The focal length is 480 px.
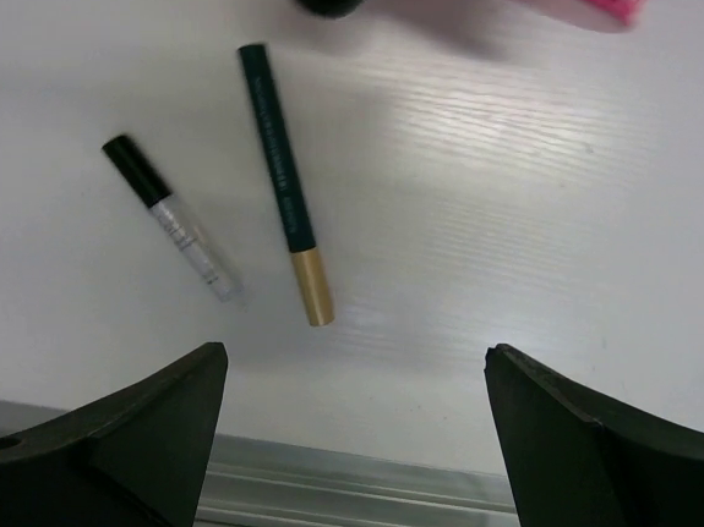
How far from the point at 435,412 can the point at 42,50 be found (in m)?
0.260

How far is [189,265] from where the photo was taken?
0.245 metres

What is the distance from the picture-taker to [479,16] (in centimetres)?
21.0

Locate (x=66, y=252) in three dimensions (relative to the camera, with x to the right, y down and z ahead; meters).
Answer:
(-0.143, -0.005, 0.244)

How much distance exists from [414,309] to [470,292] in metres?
0.030

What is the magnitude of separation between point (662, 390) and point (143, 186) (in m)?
0.291

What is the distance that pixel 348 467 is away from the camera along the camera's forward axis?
279mm

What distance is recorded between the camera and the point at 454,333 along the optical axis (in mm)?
252

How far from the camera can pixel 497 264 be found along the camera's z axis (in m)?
0.241

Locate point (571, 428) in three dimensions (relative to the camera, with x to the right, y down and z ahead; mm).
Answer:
(41, 31, 88)

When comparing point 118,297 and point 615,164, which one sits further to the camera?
point 118,297

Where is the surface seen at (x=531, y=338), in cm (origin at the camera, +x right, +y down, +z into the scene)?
(9.6, 4.0, 25.2)

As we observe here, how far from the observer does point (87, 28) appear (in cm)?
21.5

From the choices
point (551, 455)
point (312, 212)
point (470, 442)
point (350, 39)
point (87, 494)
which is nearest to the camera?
point (87, 494)

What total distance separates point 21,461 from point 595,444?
0.281 feet

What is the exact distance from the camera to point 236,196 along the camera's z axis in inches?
9.21

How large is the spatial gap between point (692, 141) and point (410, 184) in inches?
5.25

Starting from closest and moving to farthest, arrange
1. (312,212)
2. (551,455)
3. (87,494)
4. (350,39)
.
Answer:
(87,494), (551,455), (350,39), (312,212)

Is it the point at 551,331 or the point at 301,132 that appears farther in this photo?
the point at 551,331

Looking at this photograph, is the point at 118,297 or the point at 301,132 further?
the point at 118,297

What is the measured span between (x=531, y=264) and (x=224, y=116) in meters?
0.164

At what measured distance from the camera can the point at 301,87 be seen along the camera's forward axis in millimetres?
220

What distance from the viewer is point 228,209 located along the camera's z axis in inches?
9.28
